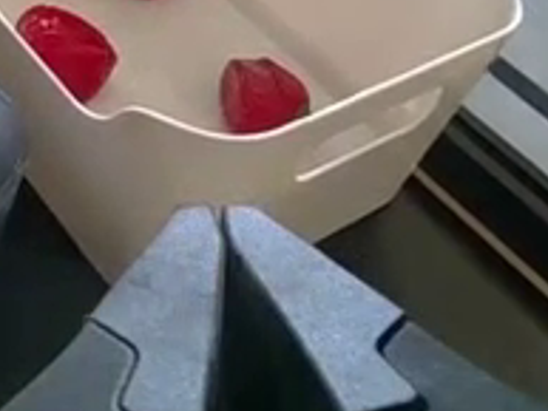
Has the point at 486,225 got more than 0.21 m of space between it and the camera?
yes
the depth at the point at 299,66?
0.361 m
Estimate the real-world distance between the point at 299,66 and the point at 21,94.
0.132 m
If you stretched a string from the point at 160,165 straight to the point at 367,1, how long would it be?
0.139 m
